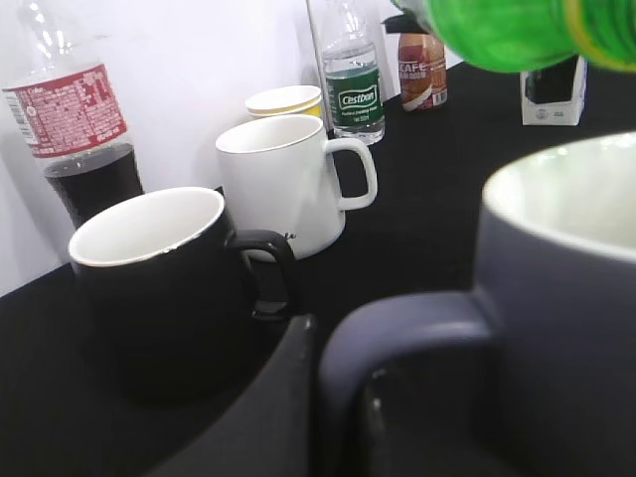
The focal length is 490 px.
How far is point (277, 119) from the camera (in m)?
0.379
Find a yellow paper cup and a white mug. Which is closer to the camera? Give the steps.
Yellow paper cup: pixel (285, 99), depth ≈ 44.8 cm
White mug: pixel (289, 179), depth ≈ 32.7 cm
Compare the depths: 32.7 < 44.8
Closer to the camera: white mug
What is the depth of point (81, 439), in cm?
23.5
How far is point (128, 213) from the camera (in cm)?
26.8
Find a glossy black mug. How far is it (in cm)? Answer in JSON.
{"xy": [164, 279], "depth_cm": 22.1}
